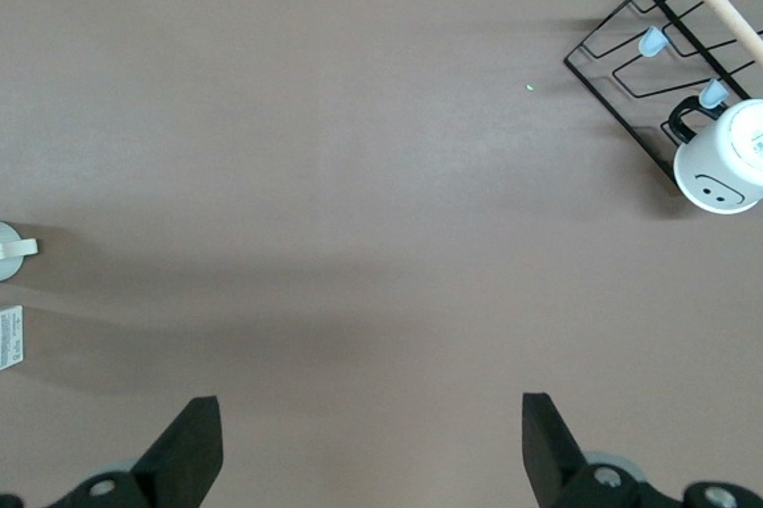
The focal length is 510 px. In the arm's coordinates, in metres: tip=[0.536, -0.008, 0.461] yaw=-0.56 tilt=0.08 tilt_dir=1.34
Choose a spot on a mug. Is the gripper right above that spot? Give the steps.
Mug: at (749, 155)
Where the gripper would land: (403, 249)
Offset right in the picture ≈ 0.315 m
Offset up in the picture ≈ 0.097 m
Picture right, in the arm's axes = (cos(yaw), sin(yaw)) = (cos(-0.56), sin(-0.56)) = (0.847, -0.531)
Picture up, in the arm's axes = (-sin(yaw), cos(yaw)) = (0.531, 0.847)
Move = offset right × picture right + offset up × picture up = 0.315 × (0.847, -0.531) + 0.097 × (0.531, 0.847) = (0.318, -0.085) m
Target = tip + move = (0.536, -0.008) + (0.318, -0.085) = (0.854, -0.093) m
Length of the move = √(0.318² + (-0.085)²) = 0.329 m
Lined up (within 0.02 m)? 0.329 ≥ 0.02, so no
